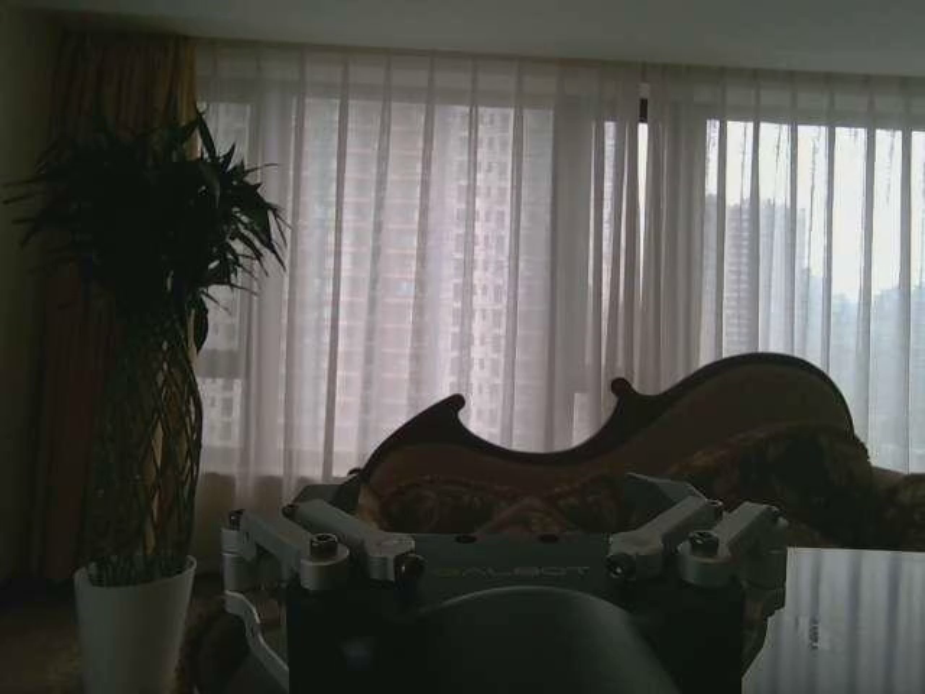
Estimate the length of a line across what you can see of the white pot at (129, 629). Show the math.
True size ≈ 27.3 cm
Opposite edges: (80, 634), (184, 624)
Size in the image = √((184 - 80)² + (634 - 624)²) = 104 px
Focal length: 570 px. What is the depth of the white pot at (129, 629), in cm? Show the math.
Depth = focal length · true size / size in the image = 570 · 27.3 / 104 = 149.6 cm
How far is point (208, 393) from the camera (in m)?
2.429
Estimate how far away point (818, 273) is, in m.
2.508
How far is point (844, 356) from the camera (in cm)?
249.8
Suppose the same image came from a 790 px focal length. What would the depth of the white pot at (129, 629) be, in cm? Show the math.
Depth = focal length · true size / size in the image = 790 · 27.3 / 104 = 207.4 cm
